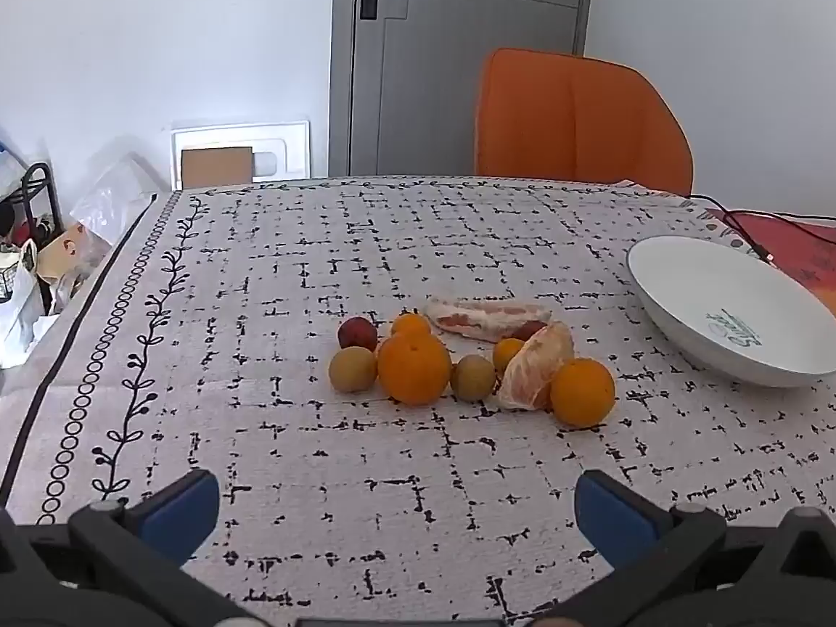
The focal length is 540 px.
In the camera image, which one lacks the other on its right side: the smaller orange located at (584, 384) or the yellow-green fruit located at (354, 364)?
the smaller orange
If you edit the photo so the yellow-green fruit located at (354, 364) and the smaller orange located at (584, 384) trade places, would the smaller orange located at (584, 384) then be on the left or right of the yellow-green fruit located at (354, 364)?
left
